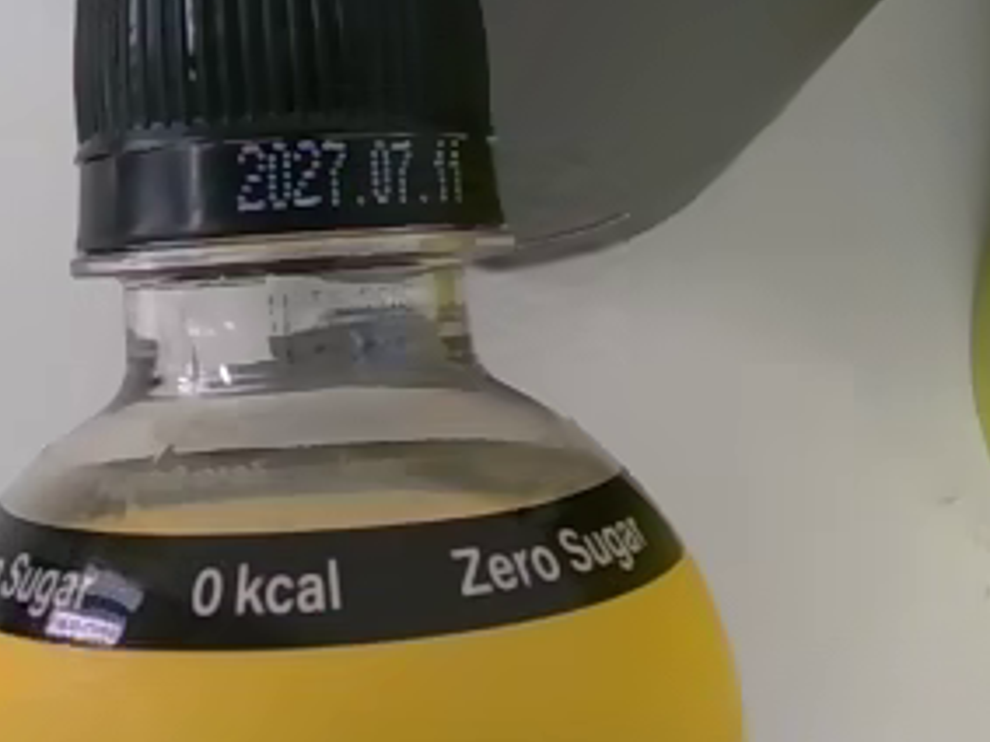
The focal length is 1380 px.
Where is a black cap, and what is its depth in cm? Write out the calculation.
Location: (225, 78)
Edge pixels: (78, 99), (486, 70)
Size in the image = sqrt((486 - 78)^2 + (99 - 70)^2) = 409 px
True size ≈ 3.2 cm
Distance from the camera = focal length * true size / size in the image = 1380 * 3.2 / 409 = 10.8 cm
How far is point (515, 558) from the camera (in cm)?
9.3
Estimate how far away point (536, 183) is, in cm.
27.4
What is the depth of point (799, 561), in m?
0.292
